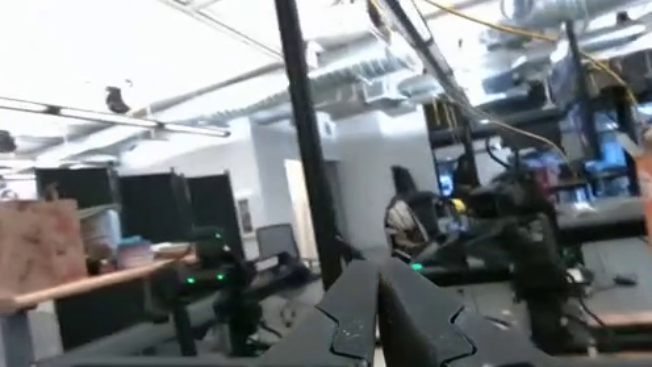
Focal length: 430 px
I'm trying to tell which is farther from the camera, point 75,266 or point 519,104.
Answer:
Point 519,104
